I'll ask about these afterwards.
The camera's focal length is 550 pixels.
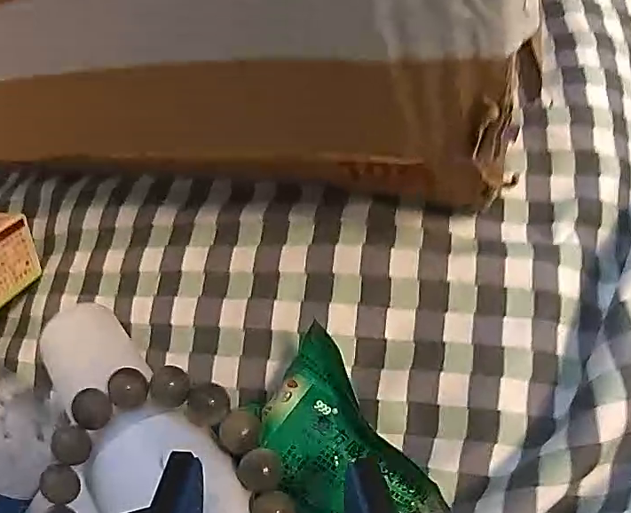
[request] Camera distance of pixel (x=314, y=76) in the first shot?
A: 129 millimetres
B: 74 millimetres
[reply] A
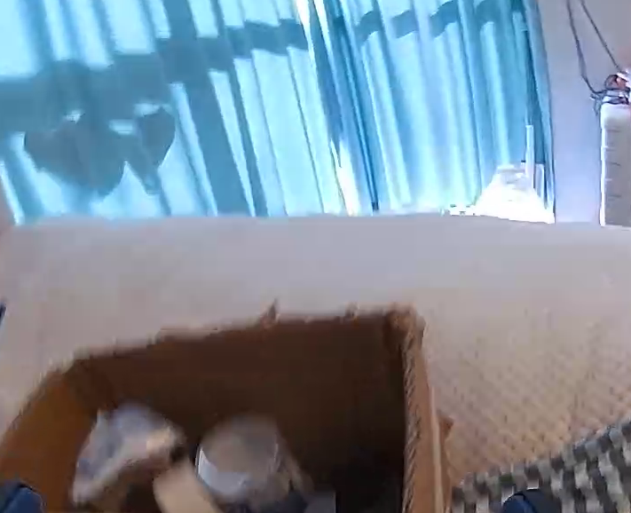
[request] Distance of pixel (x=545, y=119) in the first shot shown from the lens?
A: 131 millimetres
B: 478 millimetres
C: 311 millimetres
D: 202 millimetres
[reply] D
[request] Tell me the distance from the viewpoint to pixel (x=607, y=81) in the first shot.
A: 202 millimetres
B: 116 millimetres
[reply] A
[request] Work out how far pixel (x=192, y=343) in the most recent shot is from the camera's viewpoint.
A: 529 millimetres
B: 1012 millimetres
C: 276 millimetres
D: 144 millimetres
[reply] C
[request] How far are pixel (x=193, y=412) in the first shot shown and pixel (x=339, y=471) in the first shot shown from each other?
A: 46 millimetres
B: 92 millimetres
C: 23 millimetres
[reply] A
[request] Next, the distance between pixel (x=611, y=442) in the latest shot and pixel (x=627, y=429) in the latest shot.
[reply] 13 millimetres
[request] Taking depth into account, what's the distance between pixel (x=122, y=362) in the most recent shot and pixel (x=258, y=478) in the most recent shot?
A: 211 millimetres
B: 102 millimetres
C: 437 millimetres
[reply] B
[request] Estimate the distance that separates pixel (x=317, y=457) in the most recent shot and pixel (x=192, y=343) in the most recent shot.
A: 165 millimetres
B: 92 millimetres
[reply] B
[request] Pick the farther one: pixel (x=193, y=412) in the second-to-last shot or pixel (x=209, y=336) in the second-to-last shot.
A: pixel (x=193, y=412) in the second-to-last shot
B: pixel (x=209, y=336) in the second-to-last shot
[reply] B
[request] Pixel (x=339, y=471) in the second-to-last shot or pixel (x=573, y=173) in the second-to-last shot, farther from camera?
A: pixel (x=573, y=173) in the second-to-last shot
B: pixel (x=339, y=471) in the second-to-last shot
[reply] A
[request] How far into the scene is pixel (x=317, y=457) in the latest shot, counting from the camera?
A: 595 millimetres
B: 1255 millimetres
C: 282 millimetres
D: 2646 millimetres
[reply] C
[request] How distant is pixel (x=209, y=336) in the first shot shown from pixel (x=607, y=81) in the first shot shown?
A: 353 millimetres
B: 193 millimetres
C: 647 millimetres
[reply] B
